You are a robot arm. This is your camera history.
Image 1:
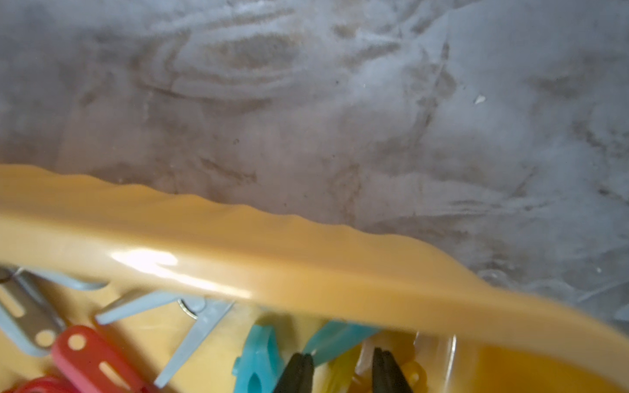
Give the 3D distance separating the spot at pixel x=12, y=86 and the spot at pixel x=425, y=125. about 13.0 cm
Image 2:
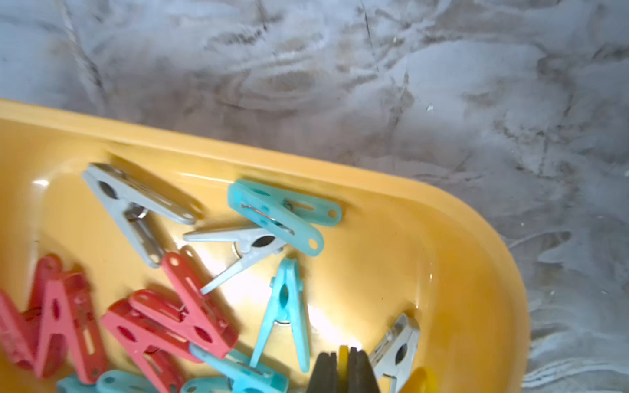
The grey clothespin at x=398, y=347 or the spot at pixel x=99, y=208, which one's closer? the grey clothespin at x=398, y=347
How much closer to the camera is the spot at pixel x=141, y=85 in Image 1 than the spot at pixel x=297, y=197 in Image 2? 5.1 cm
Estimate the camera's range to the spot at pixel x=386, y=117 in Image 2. about 14.9 cm
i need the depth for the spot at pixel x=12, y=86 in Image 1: about 10.1 cm
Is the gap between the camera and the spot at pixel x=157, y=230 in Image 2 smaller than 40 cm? yes
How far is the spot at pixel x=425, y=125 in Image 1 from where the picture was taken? about 9.4 cm
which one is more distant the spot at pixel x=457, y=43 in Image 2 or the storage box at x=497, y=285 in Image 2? the spot at pixel x=457, y=43 in Image 2
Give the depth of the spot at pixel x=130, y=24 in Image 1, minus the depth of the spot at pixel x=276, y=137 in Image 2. -6.1 cm
